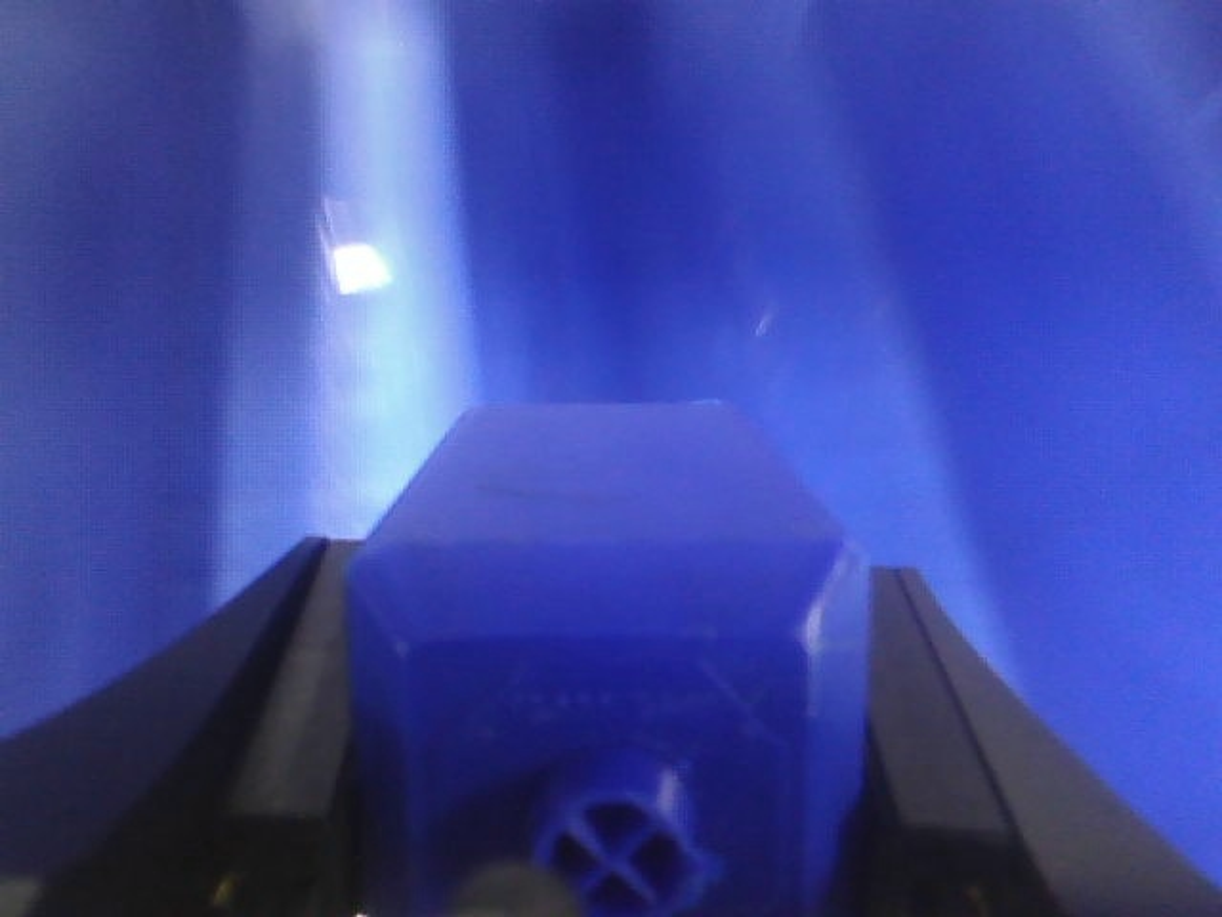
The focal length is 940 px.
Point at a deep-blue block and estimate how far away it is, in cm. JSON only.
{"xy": [608, 625], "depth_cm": 7.1}
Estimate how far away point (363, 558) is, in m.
0.08
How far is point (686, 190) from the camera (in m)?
0.41
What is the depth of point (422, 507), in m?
0.09
